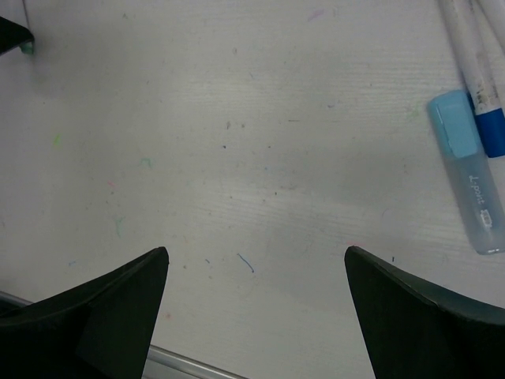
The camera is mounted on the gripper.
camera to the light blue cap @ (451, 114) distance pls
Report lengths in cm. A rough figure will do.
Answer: 21
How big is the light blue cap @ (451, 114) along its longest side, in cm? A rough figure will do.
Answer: 4
